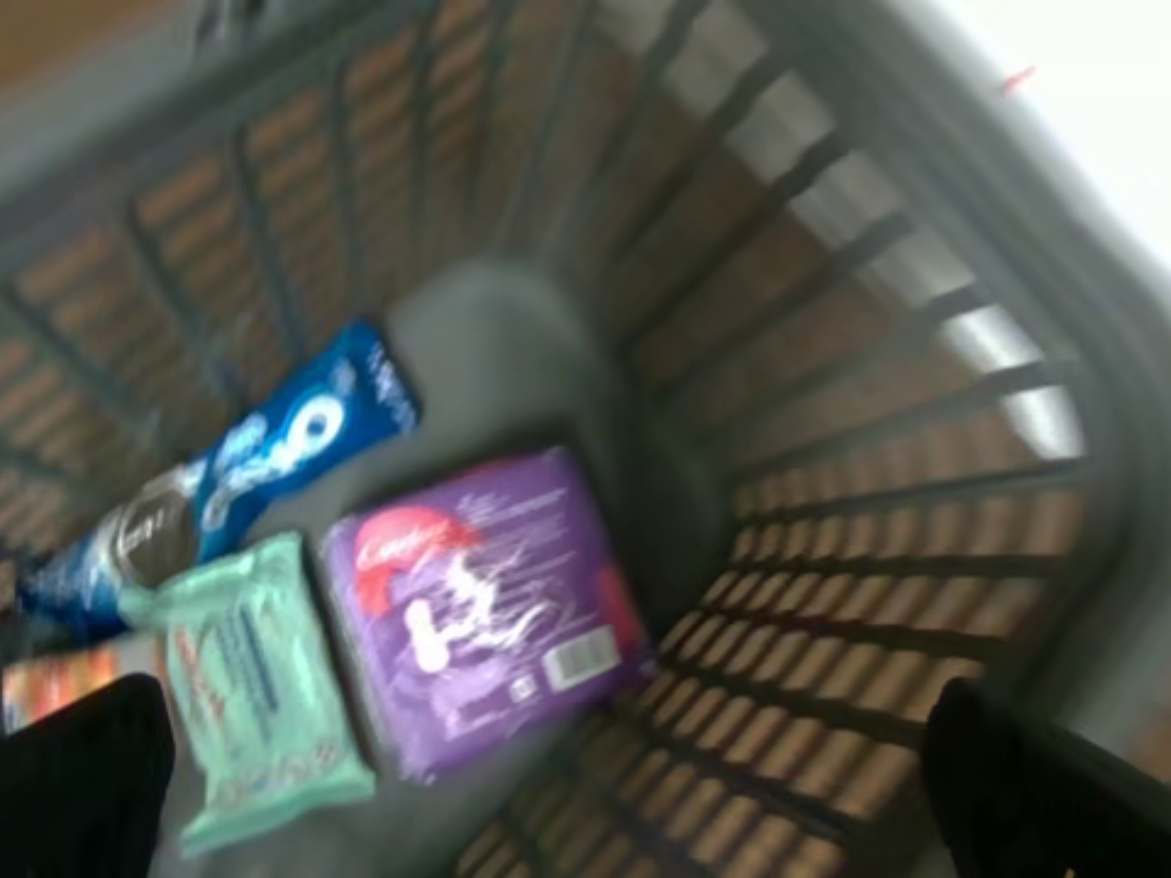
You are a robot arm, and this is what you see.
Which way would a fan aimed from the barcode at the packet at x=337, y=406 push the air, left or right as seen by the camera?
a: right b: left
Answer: b
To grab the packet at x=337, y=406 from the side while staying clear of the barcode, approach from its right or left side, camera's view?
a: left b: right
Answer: a
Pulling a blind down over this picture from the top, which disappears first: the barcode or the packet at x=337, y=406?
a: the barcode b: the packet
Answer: b
